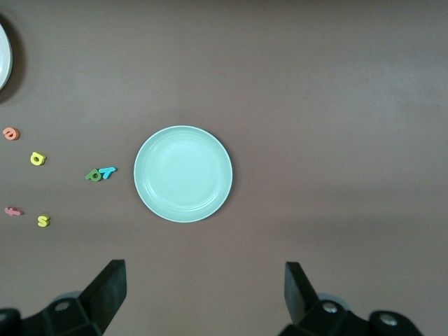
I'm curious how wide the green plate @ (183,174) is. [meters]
I'd put it at 0.201 m.
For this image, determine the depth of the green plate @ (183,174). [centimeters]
It's 56.5 cm away.
